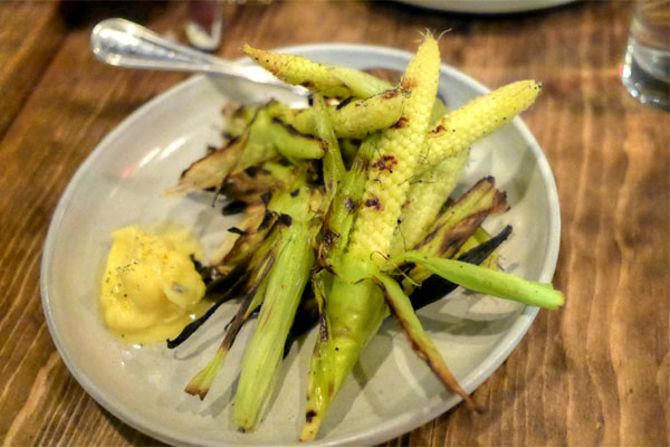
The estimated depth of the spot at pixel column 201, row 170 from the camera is 0.32 m.
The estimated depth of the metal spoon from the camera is 0.37 m.
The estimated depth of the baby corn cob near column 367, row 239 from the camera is 0.27 m.
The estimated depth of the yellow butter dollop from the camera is 0.29 m.
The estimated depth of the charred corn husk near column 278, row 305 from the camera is 0.27 m.
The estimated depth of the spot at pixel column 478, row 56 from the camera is 0.39 m.
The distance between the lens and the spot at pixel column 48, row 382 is 0.29 m.
